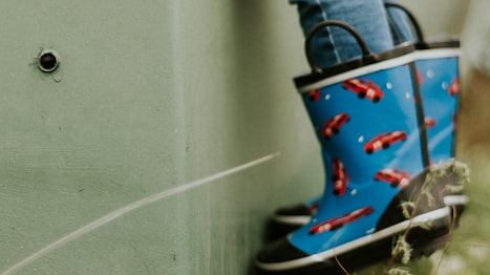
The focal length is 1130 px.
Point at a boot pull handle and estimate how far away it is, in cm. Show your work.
Position in the image: (328, 25)
Edges: (304, 40), (364, 39)
Size in pixels = √((364 − 304)² + (40 − 39)²) = 60 px
Actual size ≈ 5.0 cm
Distance from the camera = focal length × actual size ÷ size in pixels = 1130 × 5.0 ÷ 60 = 94.2 cm
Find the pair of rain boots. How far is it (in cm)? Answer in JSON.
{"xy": [373, 165], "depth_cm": 93.4}
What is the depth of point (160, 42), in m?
0.843
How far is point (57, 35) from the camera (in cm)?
84.2
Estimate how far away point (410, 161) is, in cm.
94.5
